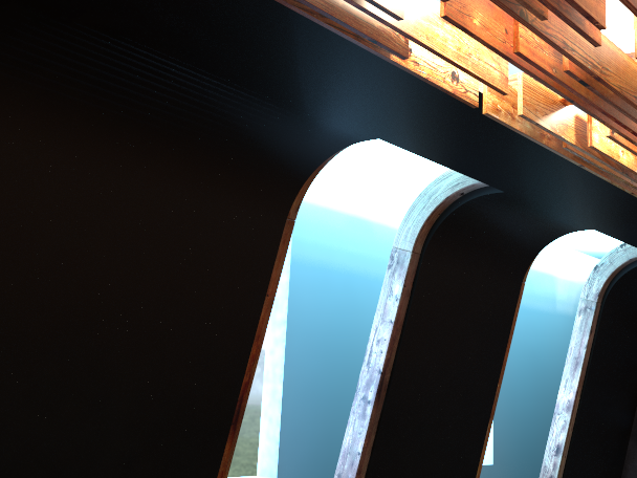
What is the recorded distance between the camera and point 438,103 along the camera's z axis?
4391mm

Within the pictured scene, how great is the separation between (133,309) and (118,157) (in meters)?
0.79

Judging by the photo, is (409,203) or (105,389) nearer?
(105,389)

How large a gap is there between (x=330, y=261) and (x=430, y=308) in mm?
1214

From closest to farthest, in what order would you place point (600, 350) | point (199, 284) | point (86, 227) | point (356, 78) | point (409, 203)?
point (356, 78) → point (86, 227) → point (199, 284) → point (409, 203) → point (600, 350)

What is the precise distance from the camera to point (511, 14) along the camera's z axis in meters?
3.00

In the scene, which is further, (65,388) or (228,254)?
(228,254)

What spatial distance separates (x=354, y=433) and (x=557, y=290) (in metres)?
5.30

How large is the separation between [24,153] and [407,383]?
3528mm

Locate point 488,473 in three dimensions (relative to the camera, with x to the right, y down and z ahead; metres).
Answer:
(1.72, 2.34, 9.45)

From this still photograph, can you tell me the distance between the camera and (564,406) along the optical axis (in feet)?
29.7

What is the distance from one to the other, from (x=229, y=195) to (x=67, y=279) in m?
1.03

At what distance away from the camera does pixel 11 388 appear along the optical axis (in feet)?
14.1

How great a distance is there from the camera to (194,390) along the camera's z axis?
5.13 meters

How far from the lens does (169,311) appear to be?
4.88 metres

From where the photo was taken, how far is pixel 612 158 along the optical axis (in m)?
4.75

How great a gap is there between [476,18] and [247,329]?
8.78 feet

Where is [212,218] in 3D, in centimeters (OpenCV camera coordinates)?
(-57, -11, 497)

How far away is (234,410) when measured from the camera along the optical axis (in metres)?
5.40

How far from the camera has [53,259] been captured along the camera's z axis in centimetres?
430

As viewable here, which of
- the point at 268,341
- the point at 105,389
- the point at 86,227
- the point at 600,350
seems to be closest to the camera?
the point at 86,227

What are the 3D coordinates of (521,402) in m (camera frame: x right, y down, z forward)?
(2.20, 1.76, 10.11)

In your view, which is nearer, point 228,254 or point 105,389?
point 105,389
